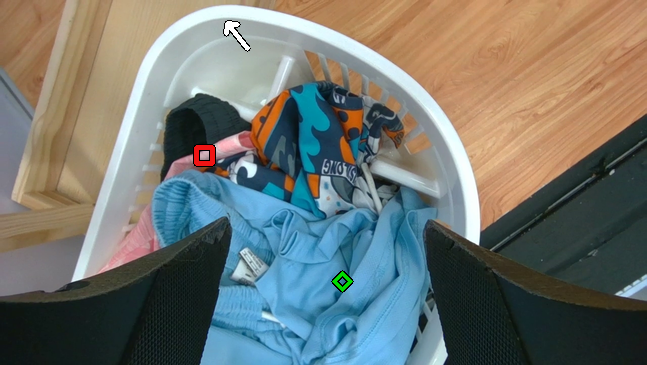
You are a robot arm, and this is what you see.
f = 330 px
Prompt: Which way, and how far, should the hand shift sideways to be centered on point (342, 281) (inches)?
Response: 0.6 inches right

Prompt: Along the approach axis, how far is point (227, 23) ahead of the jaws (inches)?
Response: ~8.2 inches

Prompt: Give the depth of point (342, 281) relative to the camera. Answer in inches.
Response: ~13.1 inches

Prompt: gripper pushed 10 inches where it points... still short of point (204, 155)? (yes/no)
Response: no

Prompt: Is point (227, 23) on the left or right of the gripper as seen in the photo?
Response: left

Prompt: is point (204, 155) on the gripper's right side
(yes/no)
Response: no

